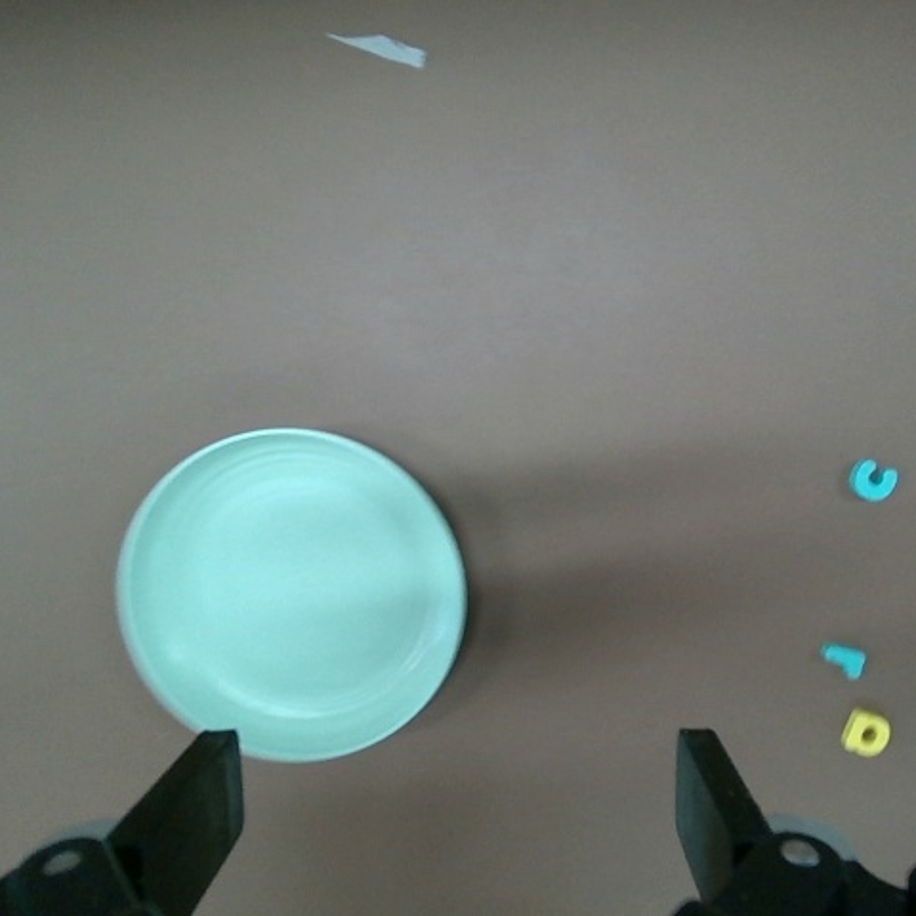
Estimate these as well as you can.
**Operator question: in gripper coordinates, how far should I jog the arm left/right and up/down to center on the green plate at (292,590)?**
You'd move 119 mm to the left and 37 mm down.

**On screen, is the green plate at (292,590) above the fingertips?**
Yes.

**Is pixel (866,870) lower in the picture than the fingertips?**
Yes.

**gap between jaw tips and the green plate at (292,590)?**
My estimate: 303 mm.

